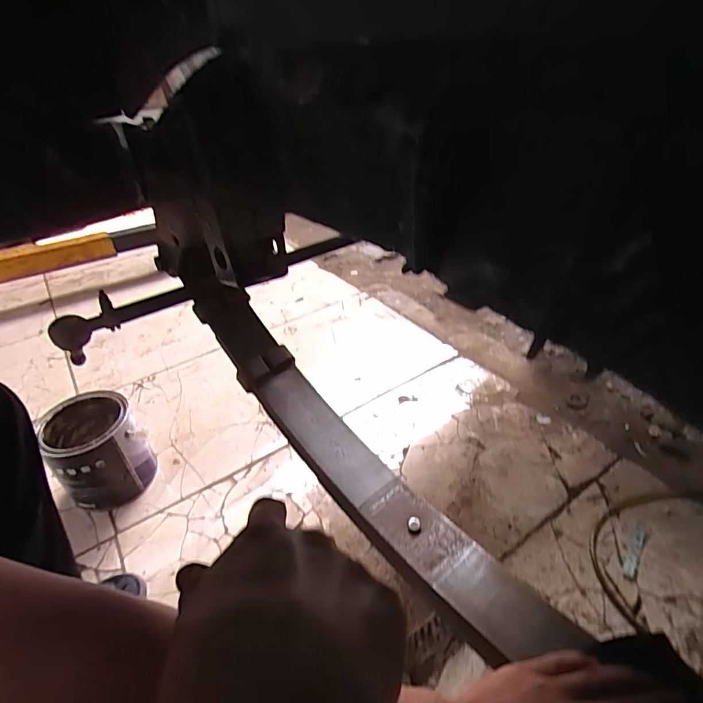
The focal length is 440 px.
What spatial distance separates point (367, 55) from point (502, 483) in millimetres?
746

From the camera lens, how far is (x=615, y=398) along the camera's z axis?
87.8 cm

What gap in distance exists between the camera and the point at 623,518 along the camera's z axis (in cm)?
69.1

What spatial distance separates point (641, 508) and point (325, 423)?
0.541m

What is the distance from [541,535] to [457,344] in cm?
50.2

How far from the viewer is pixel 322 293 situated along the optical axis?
135.0 cm

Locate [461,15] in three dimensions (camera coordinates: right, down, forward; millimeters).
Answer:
(27, -84, 111)

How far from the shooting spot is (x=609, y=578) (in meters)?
0.623

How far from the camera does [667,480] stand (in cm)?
73.5

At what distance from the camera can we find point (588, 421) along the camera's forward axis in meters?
0.865

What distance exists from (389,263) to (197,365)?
0.658 m

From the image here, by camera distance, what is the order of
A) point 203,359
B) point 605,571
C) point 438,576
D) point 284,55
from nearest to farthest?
1. point 284,55
2. point 438,576
3. point 605,571
4. point 203,359

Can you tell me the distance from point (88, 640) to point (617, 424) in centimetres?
88.5

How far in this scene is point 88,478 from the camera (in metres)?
0.704

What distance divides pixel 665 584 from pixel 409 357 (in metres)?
0.665

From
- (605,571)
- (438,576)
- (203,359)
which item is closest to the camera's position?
(438,576)

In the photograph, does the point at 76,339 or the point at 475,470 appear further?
the point at 475,470

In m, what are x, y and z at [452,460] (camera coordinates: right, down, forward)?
(0.185, 0.200, 0.816)

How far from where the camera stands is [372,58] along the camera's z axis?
5.48 inches

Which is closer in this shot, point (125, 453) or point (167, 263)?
point (167, 263)

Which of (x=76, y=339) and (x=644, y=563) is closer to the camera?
(x=76, y=339)

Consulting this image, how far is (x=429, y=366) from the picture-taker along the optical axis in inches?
42.79

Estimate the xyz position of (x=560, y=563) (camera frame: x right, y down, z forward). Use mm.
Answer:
(305, 310, 650)
